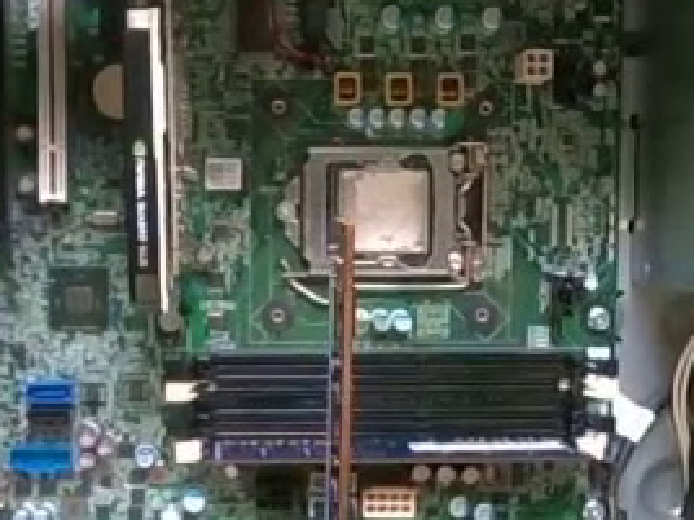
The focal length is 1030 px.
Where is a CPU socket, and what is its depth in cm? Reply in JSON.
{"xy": [415, 200], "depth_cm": 36.8}
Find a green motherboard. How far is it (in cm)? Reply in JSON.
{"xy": [392, 71], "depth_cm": 37.0}
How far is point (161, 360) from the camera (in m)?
0.37
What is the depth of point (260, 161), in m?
0.37
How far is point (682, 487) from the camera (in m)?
0.40
